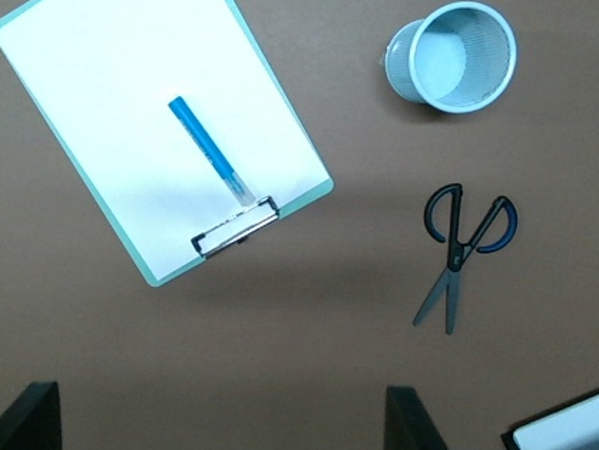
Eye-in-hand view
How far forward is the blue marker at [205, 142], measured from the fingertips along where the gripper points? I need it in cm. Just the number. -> 39.8
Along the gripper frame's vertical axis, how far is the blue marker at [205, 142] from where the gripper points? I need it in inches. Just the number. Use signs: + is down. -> -2.8
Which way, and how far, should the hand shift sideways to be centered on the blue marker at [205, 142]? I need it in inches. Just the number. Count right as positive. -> -1.7
